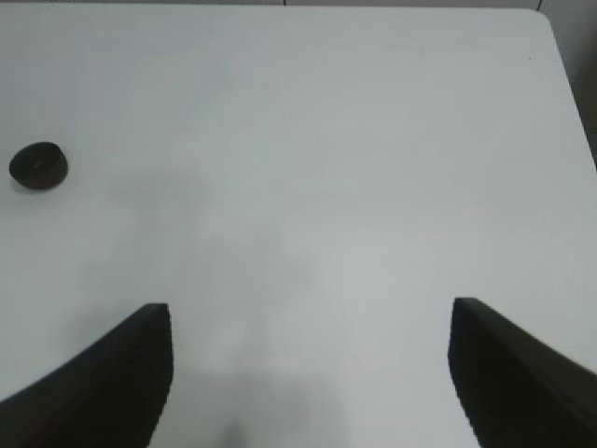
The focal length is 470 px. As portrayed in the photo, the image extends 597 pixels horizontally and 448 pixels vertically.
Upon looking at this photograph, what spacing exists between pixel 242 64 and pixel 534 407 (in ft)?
1.749

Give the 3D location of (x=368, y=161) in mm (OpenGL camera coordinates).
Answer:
(72, 47, -476)

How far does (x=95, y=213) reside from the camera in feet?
1.442

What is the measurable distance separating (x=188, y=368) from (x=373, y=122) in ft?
1.013

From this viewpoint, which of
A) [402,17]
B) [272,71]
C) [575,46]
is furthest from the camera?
[575,46]

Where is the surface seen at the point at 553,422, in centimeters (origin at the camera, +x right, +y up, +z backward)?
(4.0, -3.3, -7.3)

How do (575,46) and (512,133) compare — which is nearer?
(512,133)

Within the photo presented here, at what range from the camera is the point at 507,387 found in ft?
0.292

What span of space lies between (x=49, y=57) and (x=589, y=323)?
2.053ft

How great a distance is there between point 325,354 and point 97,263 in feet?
0.694

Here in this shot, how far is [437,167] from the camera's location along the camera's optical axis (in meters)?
0.472

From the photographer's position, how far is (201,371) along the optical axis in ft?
1.179

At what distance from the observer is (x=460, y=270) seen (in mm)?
408

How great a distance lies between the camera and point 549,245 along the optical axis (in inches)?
16.63

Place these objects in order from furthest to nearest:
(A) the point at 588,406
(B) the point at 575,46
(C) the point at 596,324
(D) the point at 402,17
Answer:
1. (B) the point at 575,46
2. (D) the point at 402,17
3. (C) the point at 596,324
4. (A) the point at 588,406

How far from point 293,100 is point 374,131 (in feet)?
0.326

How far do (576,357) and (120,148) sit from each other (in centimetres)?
45.2

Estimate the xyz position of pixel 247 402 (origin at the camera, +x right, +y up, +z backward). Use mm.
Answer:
(-38, -144, -347)

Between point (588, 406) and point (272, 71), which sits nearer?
point (588, 406)

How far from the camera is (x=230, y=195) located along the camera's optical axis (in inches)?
17.78

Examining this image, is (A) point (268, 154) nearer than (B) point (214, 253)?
No

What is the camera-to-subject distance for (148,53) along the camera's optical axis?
0.570m

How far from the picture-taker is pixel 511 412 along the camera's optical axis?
0.289ft
